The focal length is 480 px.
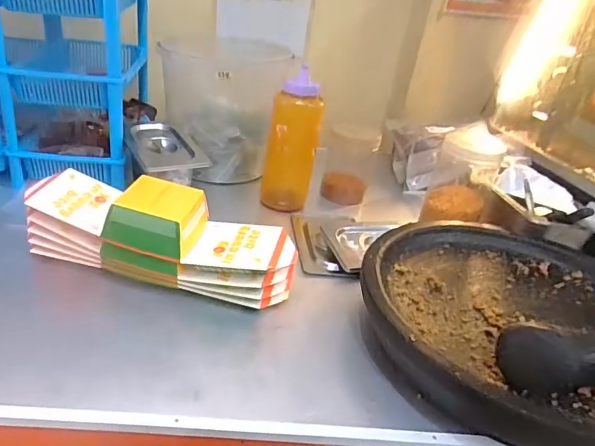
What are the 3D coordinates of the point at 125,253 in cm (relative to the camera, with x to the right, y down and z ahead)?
(-21.4, 3.8, 57.9)

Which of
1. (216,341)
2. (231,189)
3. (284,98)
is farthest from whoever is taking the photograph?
(231,189)

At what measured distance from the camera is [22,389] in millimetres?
446

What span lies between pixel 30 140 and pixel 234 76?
1.327 feet

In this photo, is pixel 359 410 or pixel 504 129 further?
pixel 504 129

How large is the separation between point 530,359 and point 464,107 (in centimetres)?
71.7

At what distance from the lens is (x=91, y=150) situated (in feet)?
2.537

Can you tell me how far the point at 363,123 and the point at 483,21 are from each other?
38.1 cm

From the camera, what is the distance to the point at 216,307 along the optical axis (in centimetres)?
59.1

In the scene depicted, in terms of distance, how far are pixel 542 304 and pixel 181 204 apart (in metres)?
0.470

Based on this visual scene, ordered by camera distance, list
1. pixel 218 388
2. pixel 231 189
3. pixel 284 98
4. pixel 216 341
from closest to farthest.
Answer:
1. pixel 218 388
2. pixel 216 341
3. pixel 284 98
4. pixel 231 189

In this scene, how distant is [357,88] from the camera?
4.338 ft

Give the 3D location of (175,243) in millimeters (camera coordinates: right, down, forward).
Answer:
(-146, 24, 562)

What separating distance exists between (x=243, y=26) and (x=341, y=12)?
29.0cm

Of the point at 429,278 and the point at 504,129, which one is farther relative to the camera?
the point at 504,129

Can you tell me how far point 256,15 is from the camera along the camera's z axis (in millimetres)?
1104

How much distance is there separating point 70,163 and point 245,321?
1.382ft

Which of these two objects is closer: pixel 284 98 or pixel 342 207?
pixel 284 98

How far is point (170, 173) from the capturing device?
72.4cm

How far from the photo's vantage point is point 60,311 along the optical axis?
54.7cm

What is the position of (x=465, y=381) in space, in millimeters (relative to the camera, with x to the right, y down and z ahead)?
(152, 145, 463)

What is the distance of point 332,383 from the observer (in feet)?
1.721

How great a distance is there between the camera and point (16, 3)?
0.672 metres
